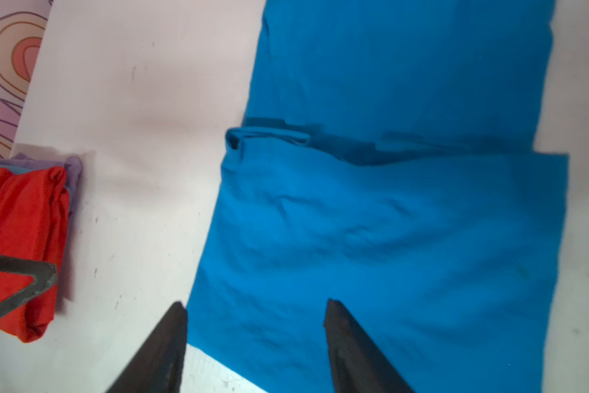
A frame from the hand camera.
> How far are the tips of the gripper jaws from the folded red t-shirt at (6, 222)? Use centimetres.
The gap is 43.0 centimeters.
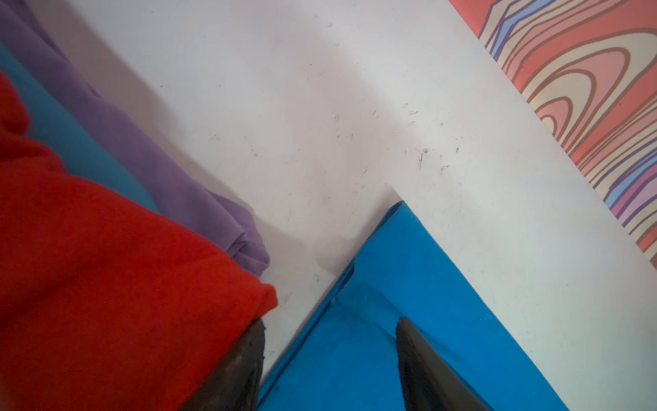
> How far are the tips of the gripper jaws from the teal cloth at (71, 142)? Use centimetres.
The gap is 12.3 centimeters.
